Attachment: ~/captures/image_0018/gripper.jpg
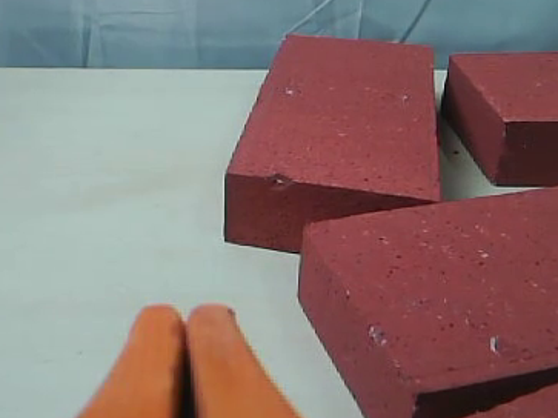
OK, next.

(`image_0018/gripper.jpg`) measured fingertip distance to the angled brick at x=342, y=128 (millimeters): 384
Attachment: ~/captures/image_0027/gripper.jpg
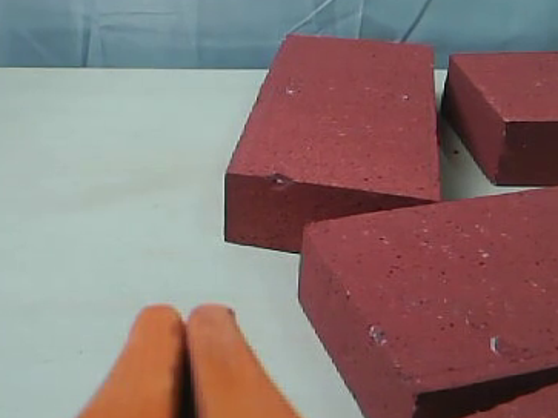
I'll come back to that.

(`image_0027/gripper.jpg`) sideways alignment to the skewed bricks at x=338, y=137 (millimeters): right 101
